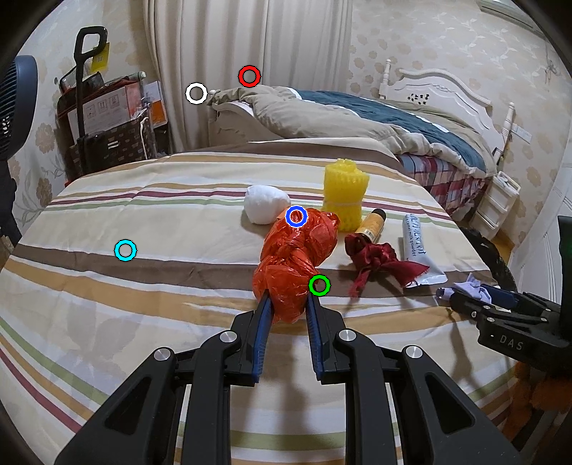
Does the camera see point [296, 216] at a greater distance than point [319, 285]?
No.

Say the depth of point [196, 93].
55.8 inches.

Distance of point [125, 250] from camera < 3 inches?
No.

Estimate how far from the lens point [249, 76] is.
60.0 inches.

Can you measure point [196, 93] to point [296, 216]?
75.7 inches.

